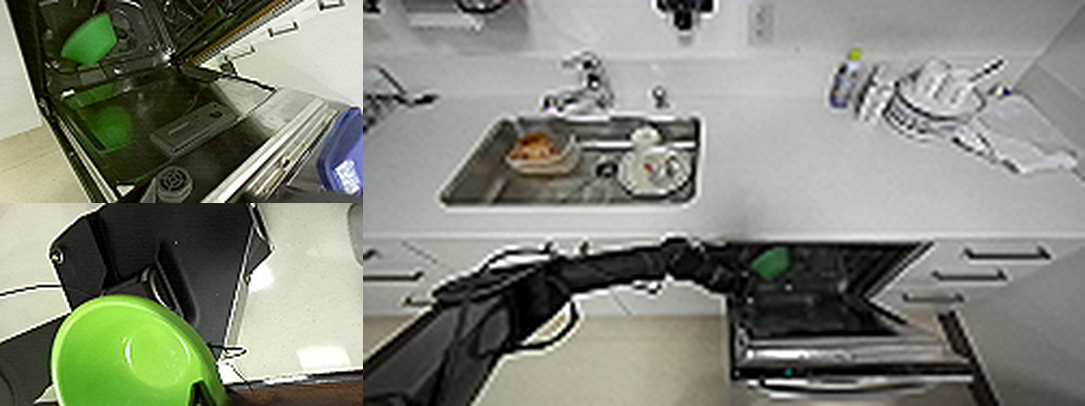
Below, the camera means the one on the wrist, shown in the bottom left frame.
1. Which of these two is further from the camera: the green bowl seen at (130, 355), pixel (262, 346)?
pixel (262, 346)
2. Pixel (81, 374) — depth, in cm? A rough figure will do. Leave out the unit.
16
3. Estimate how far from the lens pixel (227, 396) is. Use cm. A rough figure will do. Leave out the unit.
13
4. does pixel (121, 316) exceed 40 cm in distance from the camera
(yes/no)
No
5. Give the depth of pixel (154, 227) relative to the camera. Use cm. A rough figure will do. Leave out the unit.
51
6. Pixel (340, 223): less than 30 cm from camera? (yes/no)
No
